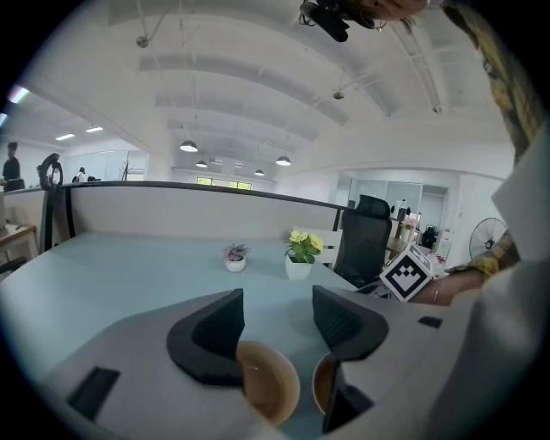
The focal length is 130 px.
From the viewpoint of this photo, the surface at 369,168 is 269 centimeters away.
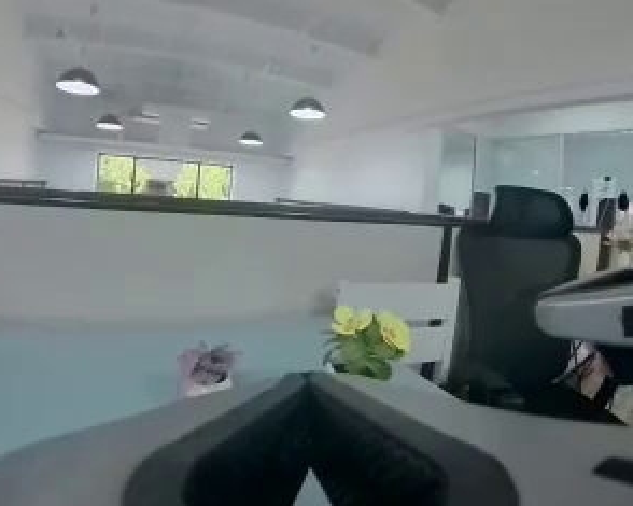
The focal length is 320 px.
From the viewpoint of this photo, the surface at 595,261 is 183 centimeters away.
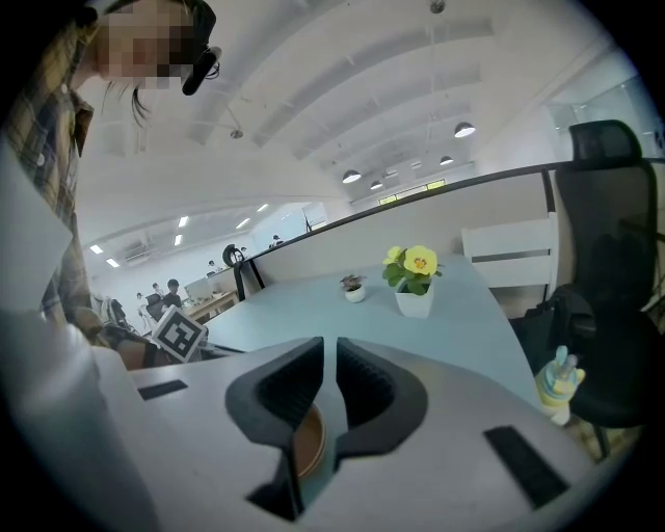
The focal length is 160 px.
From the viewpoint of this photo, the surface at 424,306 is 27 centimeters away.
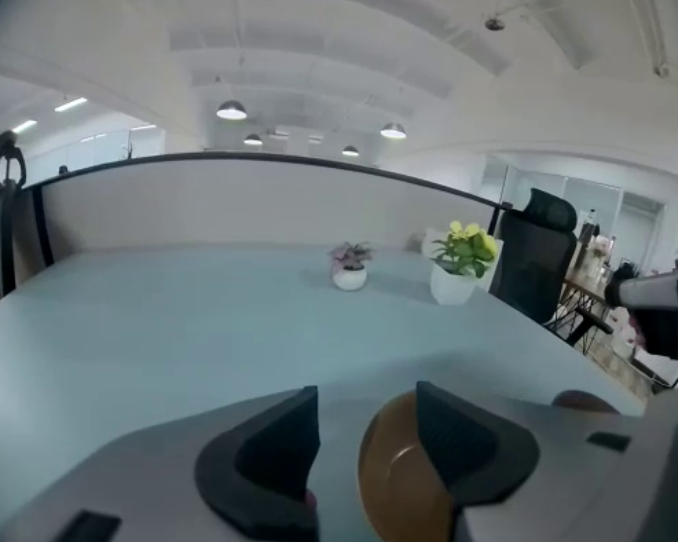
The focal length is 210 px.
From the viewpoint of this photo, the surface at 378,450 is 10 centimeters away.
